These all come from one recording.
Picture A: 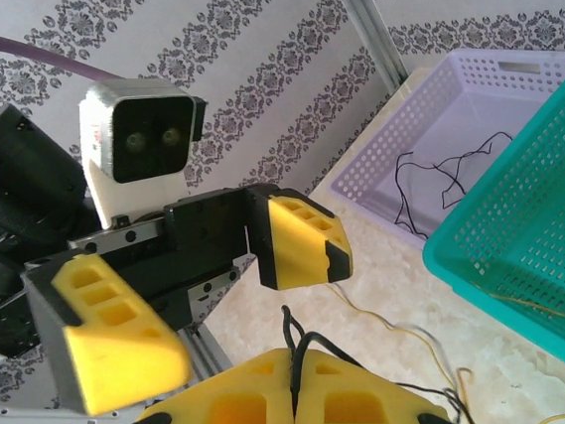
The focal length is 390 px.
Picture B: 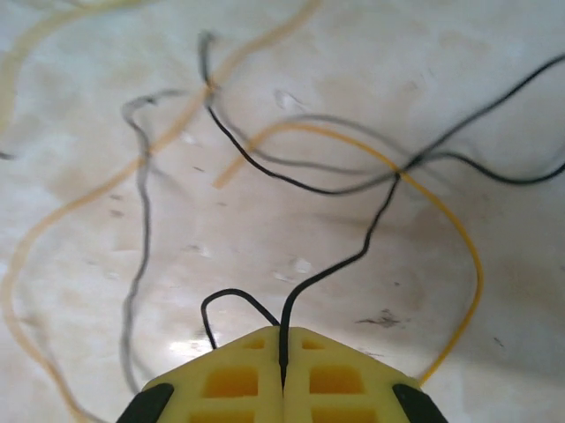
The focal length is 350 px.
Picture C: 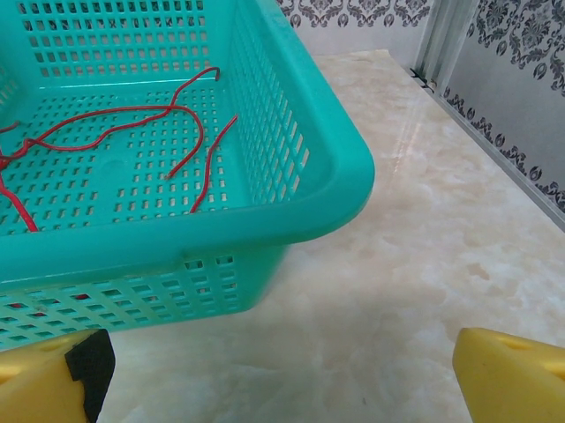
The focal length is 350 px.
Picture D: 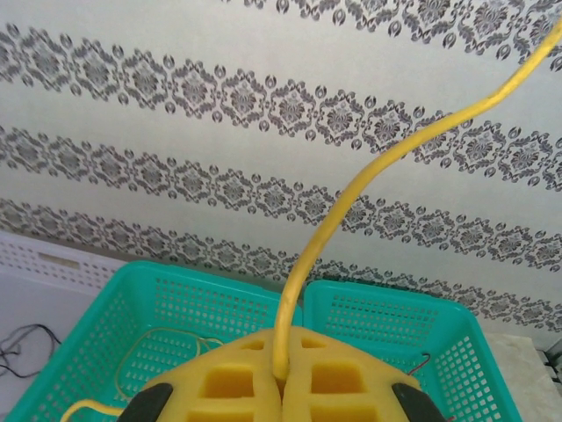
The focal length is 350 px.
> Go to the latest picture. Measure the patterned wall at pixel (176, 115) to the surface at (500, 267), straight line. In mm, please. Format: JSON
{"result_mm": 533}
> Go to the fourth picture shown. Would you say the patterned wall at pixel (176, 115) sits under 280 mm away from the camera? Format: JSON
{"result": false}
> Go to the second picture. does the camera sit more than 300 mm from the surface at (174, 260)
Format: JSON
{"result": false}
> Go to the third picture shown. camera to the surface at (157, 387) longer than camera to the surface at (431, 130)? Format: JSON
{"result": false}
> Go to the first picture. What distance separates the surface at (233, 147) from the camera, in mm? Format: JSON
{"result_mm": 761}
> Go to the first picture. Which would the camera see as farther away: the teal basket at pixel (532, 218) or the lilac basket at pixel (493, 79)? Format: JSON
{"result": "lilac basket"}
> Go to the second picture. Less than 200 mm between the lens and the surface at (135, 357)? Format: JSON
{"result": true}
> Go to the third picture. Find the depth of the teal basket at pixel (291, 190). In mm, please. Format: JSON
{"result_mm": 158}
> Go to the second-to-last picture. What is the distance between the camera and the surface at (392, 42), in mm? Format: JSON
{"result_mm": 453}
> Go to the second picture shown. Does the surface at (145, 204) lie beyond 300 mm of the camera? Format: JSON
{"result": false}
